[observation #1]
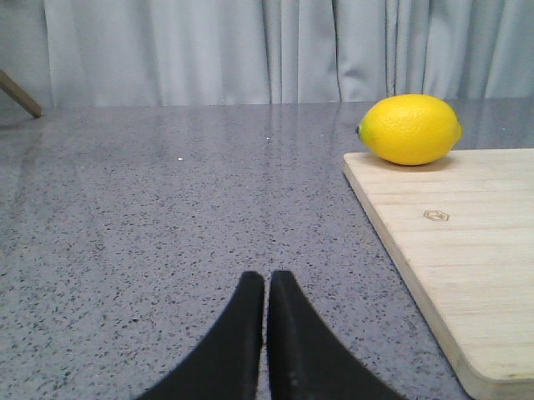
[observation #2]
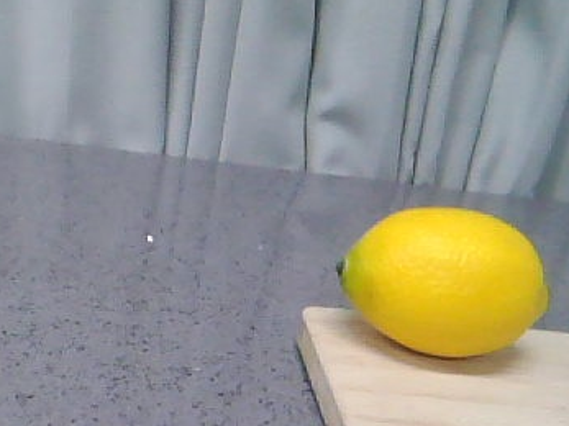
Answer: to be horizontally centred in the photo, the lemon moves left.
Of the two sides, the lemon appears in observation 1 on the right.
